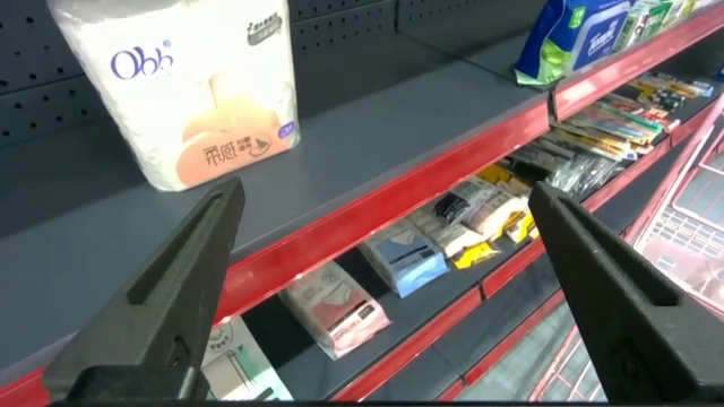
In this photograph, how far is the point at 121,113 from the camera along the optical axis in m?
0.290

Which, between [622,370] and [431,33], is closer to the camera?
[622,370]

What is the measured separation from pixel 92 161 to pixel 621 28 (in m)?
0.711

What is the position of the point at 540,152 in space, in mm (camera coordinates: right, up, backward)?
(457, 147, -971)

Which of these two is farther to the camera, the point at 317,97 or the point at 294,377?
the point at 294,377

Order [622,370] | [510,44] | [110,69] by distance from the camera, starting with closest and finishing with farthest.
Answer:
[622,370] → [110,69] → [510,44]

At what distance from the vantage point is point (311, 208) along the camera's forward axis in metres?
0.327

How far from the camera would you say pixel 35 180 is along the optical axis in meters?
0.387

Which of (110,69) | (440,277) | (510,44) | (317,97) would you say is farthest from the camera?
(440,277)

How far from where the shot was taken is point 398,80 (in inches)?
19.86

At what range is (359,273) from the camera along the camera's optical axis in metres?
0.770

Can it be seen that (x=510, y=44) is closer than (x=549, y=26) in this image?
No

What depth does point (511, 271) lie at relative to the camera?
0.794m

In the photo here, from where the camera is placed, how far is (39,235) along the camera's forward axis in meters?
0.333

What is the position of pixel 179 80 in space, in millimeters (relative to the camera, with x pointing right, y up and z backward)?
(-144, 100, -292)

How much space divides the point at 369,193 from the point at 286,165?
8.9 centimetres

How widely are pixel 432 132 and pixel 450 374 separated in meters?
0.815

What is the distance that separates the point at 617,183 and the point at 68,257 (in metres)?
1.110

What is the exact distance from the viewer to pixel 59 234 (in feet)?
1.091

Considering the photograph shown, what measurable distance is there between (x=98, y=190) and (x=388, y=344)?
0.498 meters

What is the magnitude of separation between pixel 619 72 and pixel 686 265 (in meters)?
0.285

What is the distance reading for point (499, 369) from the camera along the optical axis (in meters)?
1.113

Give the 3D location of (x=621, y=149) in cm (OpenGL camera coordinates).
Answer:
(69.6, 15.9, -101.2)
